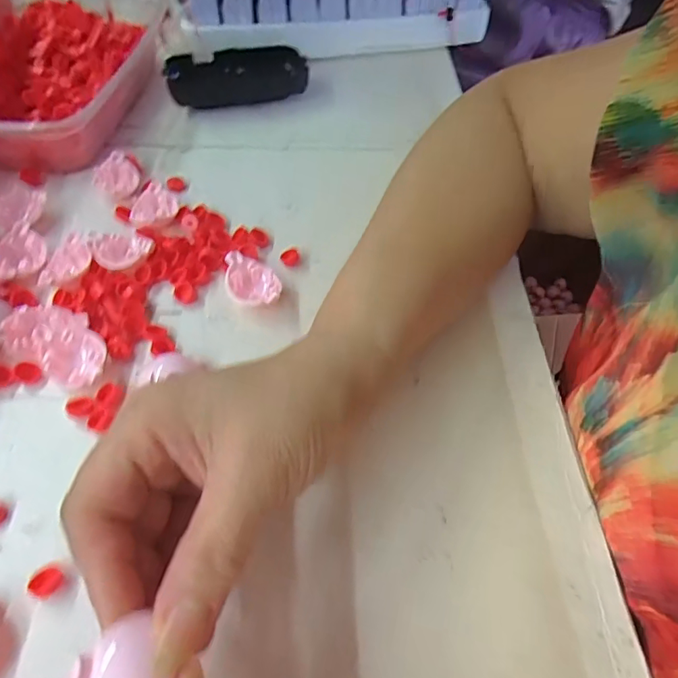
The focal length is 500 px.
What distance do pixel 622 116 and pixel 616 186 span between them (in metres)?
0.03

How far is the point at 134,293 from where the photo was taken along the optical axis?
278mm

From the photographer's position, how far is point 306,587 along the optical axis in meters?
0.20

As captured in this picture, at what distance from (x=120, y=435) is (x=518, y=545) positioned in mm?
170

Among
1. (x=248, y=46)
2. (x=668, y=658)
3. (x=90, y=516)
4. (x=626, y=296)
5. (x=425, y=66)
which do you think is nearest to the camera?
(x=90, y=516)

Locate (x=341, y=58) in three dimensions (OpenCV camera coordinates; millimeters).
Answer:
(2, -256, 455)

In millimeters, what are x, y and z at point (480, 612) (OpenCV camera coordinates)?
(58, 112, 204)

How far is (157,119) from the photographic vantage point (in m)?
0.39

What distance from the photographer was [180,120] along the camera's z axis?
15.27 inches

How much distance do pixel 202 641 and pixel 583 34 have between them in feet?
3.52

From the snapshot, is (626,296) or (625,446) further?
(626,296)

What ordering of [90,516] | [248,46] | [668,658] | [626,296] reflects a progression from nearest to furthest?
1. [90,516]
2. [668,658]
3. [626,296]
4. [248,46]

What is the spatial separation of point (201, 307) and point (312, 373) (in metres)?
0.13

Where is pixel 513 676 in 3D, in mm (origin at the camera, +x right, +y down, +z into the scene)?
(67, 130, 192)

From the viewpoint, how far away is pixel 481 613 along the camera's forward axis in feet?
0.67

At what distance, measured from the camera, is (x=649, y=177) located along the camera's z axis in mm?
209

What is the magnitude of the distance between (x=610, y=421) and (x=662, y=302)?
2.26 inches

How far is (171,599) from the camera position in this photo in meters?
0.14

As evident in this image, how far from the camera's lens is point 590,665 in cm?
19.4

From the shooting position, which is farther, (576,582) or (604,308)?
(604,308)

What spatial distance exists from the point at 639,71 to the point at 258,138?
261 mm

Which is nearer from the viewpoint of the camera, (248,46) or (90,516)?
(90,516)

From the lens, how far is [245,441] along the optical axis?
0.517ft
